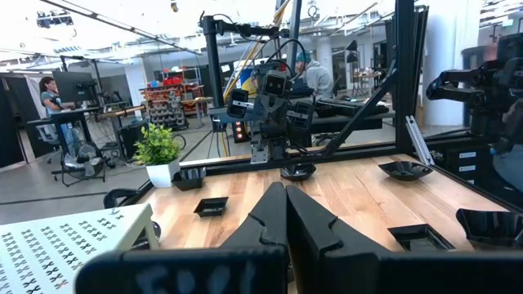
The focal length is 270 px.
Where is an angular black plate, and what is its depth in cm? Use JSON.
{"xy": [211, 205], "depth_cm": 46.3}
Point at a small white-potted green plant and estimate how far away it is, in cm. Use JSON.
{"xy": [158, 150], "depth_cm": 56.5}
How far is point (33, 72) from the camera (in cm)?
344.4
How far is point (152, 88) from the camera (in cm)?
363.5
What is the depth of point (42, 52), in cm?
343.8
